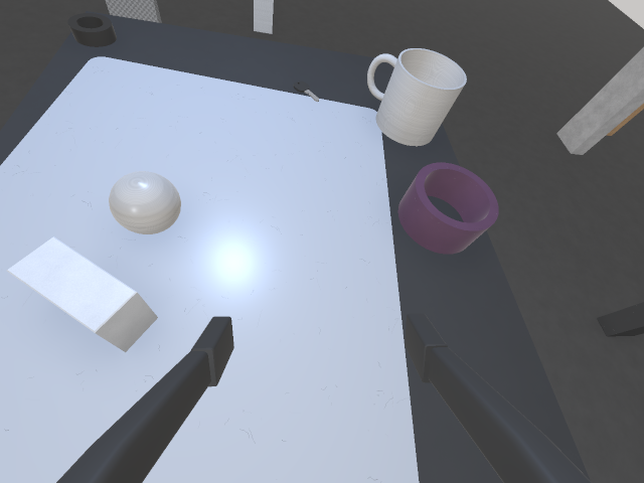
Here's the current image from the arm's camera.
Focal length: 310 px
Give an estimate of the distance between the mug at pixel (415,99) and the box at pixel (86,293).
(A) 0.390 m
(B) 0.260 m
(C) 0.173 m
A
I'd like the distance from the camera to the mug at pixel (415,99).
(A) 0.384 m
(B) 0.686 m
A
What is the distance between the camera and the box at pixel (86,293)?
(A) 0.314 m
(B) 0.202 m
B
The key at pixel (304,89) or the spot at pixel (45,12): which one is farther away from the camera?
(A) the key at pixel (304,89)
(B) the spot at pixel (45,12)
B
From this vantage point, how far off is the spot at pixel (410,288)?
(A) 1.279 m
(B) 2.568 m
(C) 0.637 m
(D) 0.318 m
D
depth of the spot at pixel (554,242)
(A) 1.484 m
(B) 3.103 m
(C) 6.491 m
A
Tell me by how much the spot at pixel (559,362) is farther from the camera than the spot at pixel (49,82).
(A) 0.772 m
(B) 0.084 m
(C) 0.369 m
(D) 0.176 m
A
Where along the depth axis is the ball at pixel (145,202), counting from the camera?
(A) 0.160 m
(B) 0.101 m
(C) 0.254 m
C
